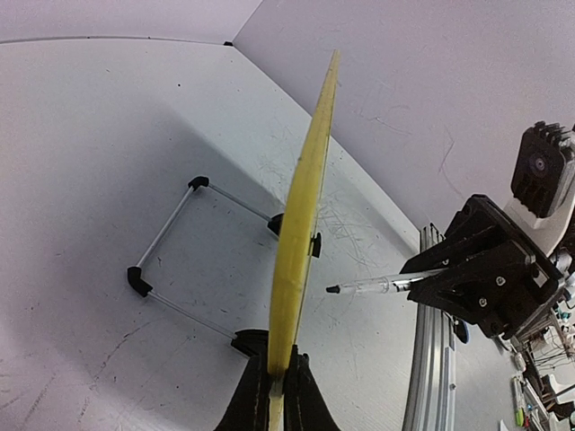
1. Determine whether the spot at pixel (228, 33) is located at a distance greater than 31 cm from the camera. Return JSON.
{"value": true}
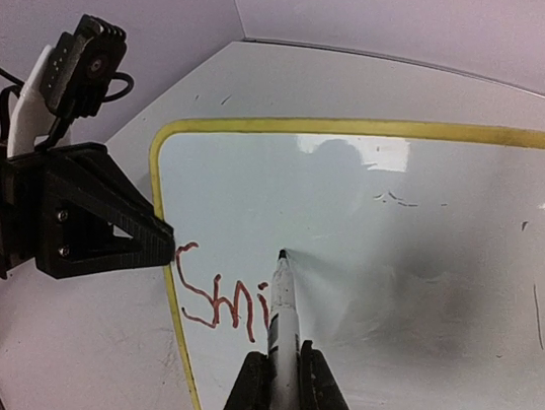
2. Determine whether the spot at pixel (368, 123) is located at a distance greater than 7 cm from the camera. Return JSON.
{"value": true}
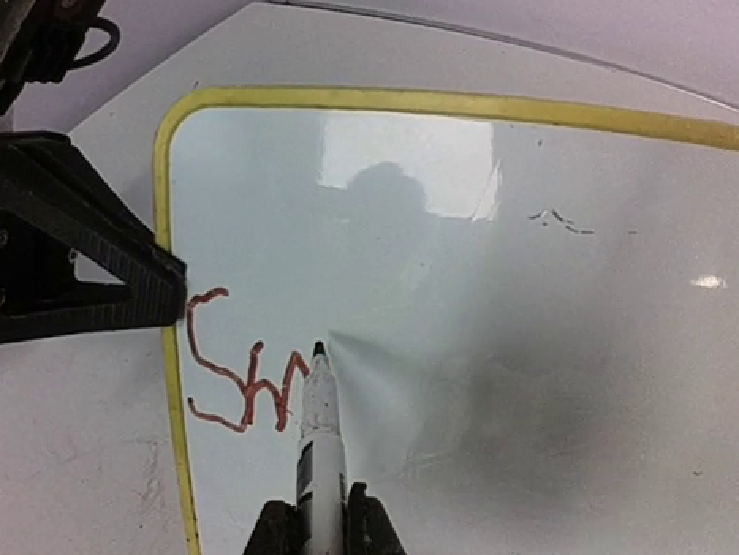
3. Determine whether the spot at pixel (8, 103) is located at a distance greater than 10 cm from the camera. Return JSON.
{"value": true}
